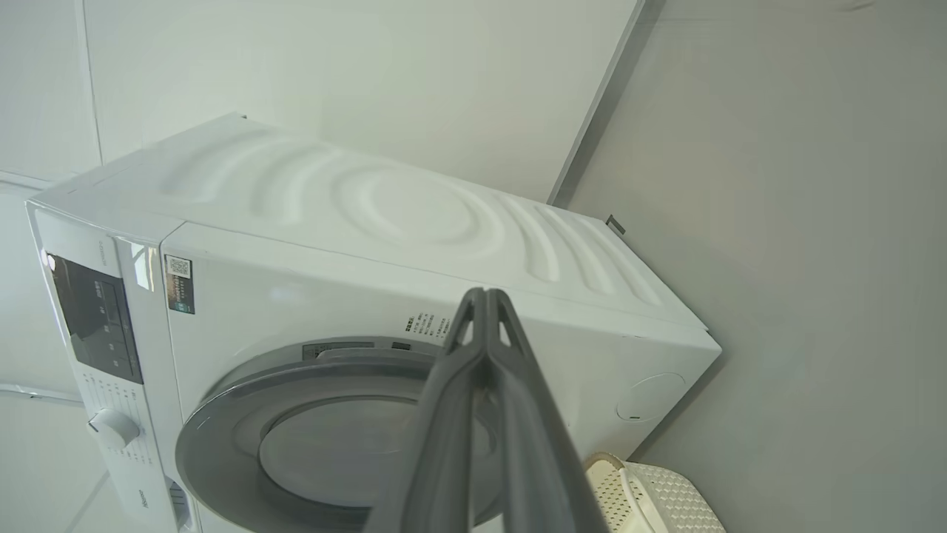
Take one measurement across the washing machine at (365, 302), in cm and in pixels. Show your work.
Real size ≈ 85.0 cm
Opposite edges: (79, 382), (613, 234)
Size in pixels = sqrt((613 - 79)^2 + (382 - 234)^2) = 554 px
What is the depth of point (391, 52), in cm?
76.8
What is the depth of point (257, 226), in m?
0.370
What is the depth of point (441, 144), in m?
0.869
